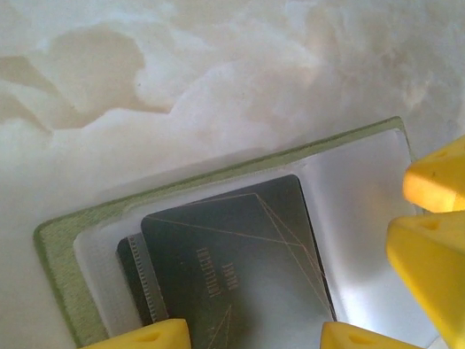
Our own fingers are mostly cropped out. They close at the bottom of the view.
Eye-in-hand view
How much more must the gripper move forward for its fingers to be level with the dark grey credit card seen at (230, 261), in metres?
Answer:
0.028 metres.
